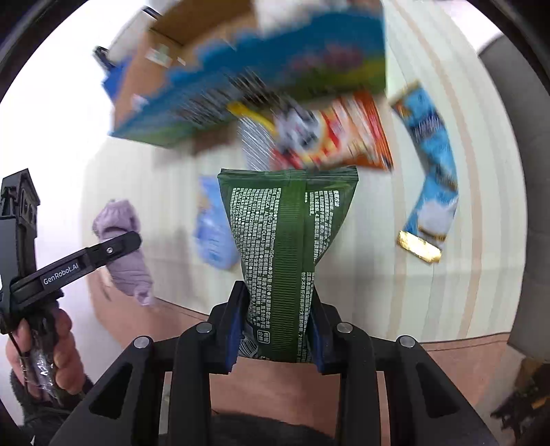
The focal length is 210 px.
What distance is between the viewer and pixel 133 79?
182 mm

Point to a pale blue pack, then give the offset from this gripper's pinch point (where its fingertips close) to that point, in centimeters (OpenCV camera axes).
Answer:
[213,223], offset (-7.2, -4.9, 10.9)

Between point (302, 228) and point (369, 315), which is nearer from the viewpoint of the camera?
point (302, 228)

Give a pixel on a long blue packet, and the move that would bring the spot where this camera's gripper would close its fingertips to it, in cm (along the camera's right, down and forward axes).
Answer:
(430, 178), offset (12.6, -8.2, 0.4)

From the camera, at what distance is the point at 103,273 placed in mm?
509

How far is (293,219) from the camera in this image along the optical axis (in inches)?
3.52

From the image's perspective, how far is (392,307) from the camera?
0.505 ft

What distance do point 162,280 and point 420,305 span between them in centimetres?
36.0

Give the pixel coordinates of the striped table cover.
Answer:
(481, 240)

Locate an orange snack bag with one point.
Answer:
[344, 137]

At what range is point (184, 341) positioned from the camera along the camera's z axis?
0.07 meters

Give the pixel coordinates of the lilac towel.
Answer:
(127,271)

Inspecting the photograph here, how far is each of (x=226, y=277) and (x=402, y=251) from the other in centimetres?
18.5

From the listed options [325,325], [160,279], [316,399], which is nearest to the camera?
[325,325]

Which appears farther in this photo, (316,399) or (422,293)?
(316,399)

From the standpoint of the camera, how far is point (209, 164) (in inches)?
9.52

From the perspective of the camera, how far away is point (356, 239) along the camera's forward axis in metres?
0.17

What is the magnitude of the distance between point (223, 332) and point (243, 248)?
0.126ft

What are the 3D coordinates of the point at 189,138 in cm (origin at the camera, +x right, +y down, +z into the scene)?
(-12.1, -13.7, 26.2)

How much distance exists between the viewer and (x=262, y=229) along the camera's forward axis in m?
0.09

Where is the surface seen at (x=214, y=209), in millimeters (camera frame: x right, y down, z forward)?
(-69, -28, 237)

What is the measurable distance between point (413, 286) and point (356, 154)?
122 mm
